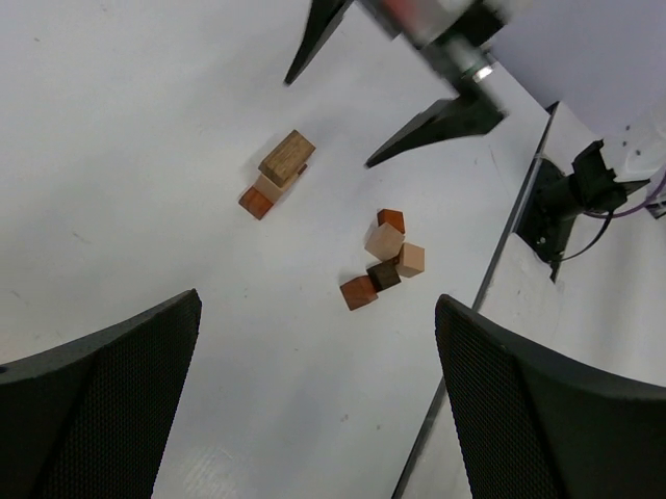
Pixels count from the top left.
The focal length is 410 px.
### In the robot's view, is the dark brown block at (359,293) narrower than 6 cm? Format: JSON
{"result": true}

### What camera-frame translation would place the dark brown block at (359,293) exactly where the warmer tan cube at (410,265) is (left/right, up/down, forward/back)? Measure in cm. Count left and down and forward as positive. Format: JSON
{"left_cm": -6.1, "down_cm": -2.9, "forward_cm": 3.1}

